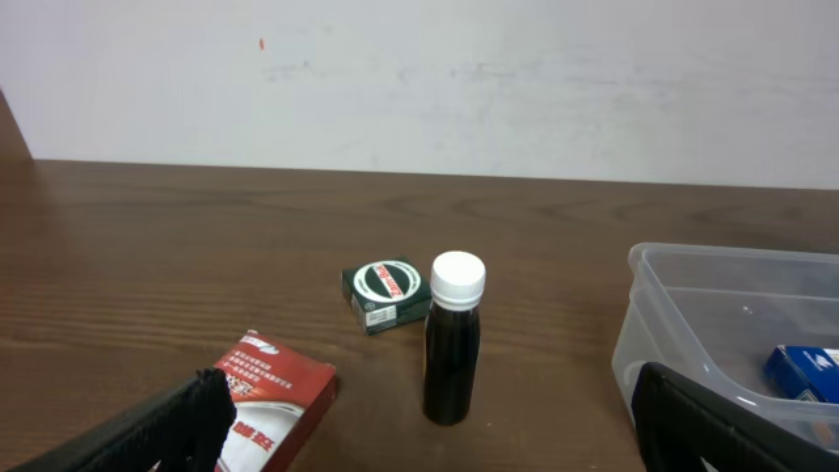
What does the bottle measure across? My estimate is 1.2 inches.
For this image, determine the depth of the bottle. Around 9.0 inches.
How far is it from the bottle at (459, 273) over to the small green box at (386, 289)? Straight line: 5.2 inches.
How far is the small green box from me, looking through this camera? Roughly 13.7 inches from the viewpoint.
